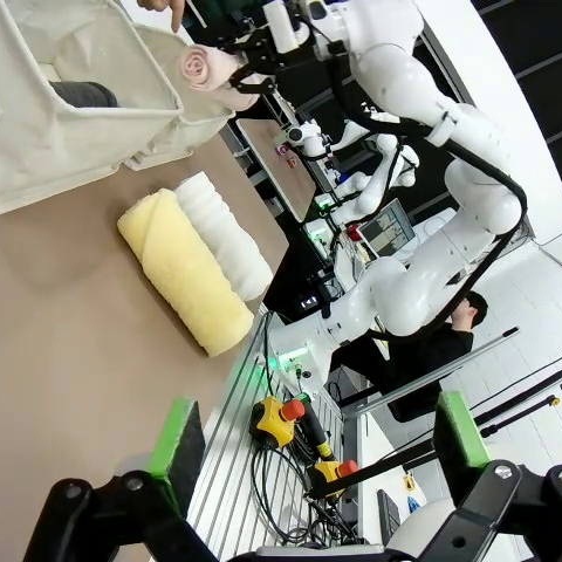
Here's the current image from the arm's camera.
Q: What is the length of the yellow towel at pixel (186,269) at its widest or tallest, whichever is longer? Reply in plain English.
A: I'd say 21.3 centimeters.
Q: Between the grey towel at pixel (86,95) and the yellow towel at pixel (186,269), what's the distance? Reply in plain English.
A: That's roughly 24.4 centimeters.
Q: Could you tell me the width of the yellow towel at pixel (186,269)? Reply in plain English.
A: The yellow towel at pixel (186,269): about 8.4 centimeters.
